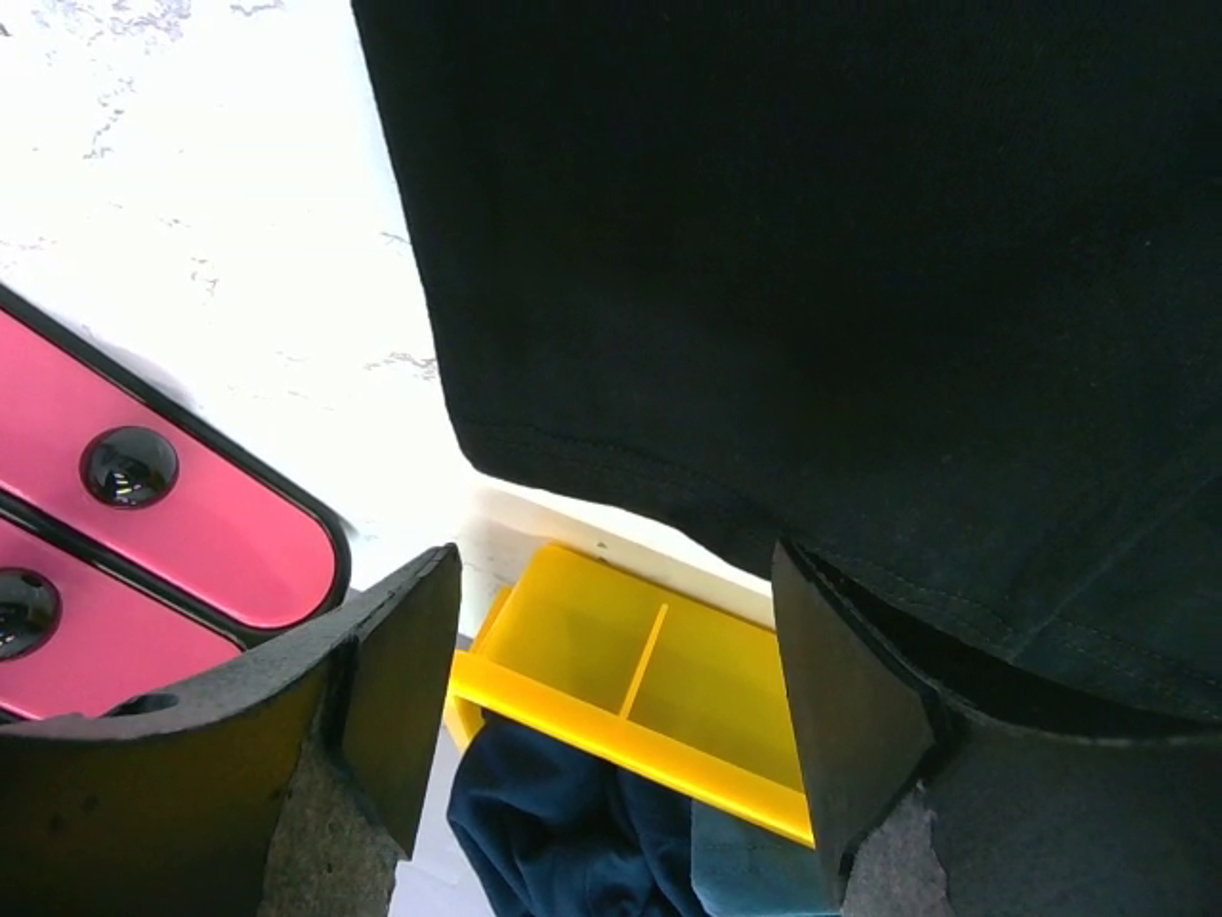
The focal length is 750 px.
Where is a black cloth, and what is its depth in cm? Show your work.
Position in the image: (566, 835)
Endpoints: (449, 816), (690, 816)
Apparent size = 690 - 449 = 241 px
Actual size ≈ 7.8 cm
Depth = focal length × actual size / apparent size = 750 × 7.8 / 241 = 24.3 cm
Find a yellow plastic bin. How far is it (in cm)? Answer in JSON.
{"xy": [642, 677], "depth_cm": 23.6}
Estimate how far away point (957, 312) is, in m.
0.121
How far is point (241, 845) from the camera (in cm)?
6.4
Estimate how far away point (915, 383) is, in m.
0.136
